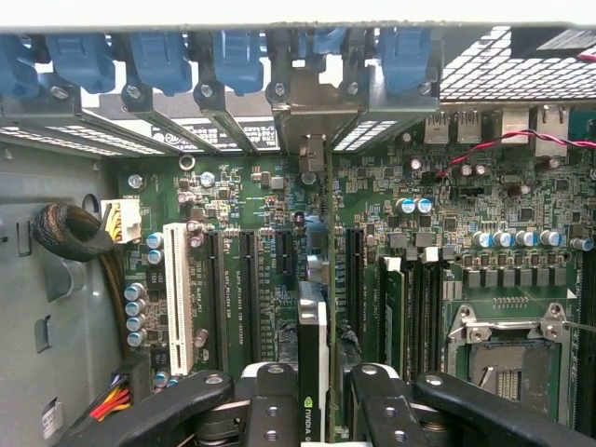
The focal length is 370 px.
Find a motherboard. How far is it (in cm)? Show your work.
Pixel: (450, 274)
Edge pixels: (127, 299), (582, 271)
Size in the image = √((582 − 127)² + (299 − 271)²) = 456 px
Actual size ≈ 27.1 cm
Depth = focal length × actual size / size in the image = 370 × 27.1 / 456 = 22.0 cm
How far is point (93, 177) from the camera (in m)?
0.20
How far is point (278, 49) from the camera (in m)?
0.10
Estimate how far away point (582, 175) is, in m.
0.21
